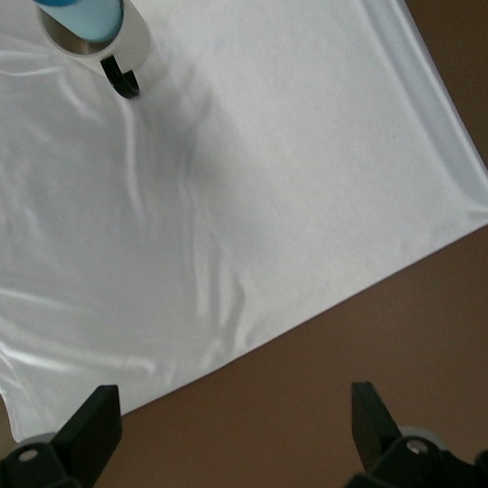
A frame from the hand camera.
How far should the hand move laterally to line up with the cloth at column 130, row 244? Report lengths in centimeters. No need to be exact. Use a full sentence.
The side-to-side move that centers the gripper on the cloth at column 130, row 244 is 16 cm left.

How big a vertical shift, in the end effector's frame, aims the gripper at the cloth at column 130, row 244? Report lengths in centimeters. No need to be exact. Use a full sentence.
Looking through the wrist camera, the vertical separation between the gripper's forward line and the cloth at column 130, row 244 is 2 cm up.

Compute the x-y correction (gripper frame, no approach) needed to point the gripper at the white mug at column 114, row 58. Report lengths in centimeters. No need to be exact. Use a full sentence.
The in-plane displacement from the gripper axis to the white mug at column 114, row 58 amounts to 14 cm left and 23 cm up.

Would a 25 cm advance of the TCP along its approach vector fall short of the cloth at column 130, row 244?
yep

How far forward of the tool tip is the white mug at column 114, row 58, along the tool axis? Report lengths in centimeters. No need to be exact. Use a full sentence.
Counting only the direction the gripper points, the white mug at column 114, row 58 is ahead of the jaw tips by 28 cm.

